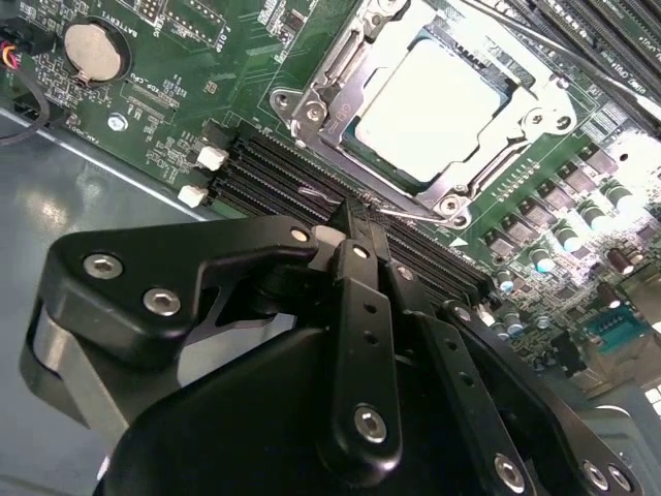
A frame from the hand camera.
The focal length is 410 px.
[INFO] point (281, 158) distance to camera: 6.7 inches
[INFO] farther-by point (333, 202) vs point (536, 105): 1.3 inches
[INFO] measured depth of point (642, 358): 7.9 inches
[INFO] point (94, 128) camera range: 6.7 inches
